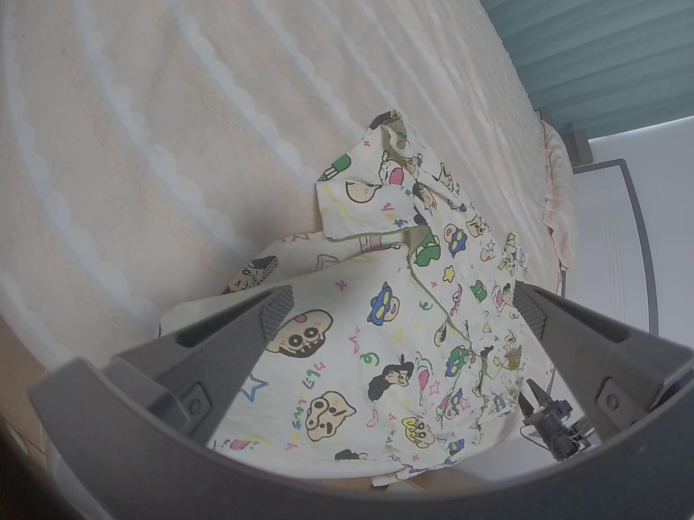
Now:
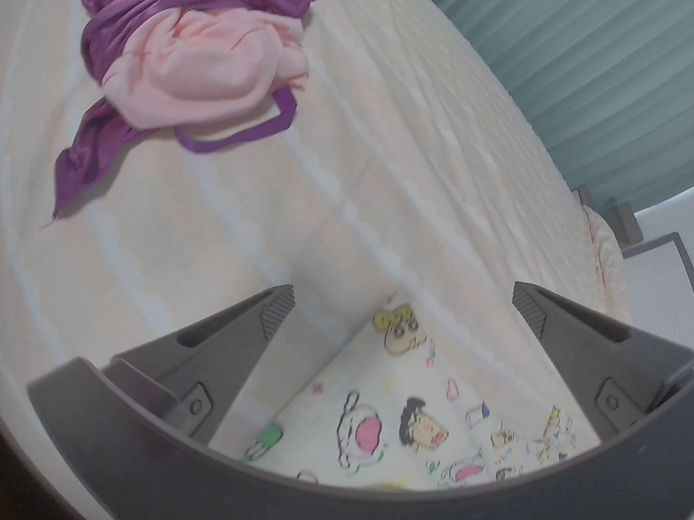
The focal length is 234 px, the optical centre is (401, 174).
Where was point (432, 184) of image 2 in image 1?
[424, 36]
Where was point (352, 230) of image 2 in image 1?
[383, 39]
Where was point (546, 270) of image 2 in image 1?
[500, 130]
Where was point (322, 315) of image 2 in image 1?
[371, 70]
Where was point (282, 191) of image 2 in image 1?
[348, 9]
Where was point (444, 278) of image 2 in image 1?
[431, 86]
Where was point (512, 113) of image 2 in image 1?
[485, 24]
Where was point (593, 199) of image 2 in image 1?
[552, 120]
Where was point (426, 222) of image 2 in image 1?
[421, 53]
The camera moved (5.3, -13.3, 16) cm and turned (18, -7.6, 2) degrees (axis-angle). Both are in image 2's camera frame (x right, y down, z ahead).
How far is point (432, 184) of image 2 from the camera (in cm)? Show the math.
Match in image 1: (424, 36)
Lens distortion: too large to triangulate
Depth ≈ 27.5 cm
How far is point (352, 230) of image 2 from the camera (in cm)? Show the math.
Match in image 1: (383, 39)
Lens distortion: too large to triangulate
Depth ≈ 18.7 cm
